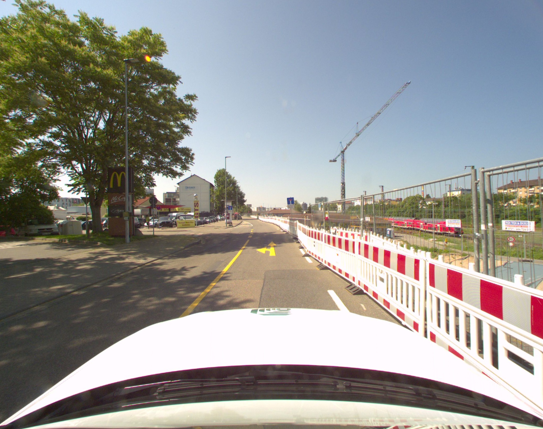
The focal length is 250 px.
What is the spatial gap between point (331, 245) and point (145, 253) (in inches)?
315

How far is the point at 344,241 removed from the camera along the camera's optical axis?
5854mm

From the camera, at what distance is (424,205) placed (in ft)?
11.5

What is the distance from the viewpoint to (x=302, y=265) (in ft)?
24.9

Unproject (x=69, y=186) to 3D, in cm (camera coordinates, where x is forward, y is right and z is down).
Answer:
(1450, -1204, -164)

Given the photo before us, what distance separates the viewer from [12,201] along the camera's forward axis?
56.8 feet

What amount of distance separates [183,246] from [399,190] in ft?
37.2

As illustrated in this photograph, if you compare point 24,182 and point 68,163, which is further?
point 24,182

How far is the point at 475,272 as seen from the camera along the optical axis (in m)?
18.3

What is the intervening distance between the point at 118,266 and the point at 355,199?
7695mm

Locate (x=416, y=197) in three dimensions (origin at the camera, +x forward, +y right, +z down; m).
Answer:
(3.71, 2.16, -0.24)

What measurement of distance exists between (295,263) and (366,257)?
3.19 m

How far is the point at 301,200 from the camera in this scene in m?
21.2

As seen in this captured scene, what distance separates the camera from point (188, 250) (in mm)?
12194

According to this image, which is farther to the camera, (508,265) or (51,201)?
(51,201)

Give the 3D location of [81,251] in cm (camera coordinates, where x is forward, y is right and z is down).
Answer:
(1079, -839, 160)

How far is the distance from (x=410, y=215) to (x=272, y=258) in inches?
224

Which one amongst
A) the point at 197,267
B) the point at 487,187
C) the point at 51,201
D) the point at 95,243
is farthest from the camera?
the point at 51,201

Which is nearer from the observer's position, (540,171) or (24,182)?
(540,171)

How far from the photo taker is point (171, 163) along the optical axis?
62.3 feet

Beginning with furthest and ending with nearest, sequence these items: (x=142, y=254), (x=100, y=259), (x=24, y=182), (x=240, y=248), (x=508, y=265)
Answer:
(x=24, y=182), (x=508, y=265), (x=240, y=248), (x=142, y=254), (x=100, y=259)

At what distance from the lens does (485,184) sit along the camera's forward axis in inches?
110

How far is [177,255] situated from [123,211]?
6.92 meters
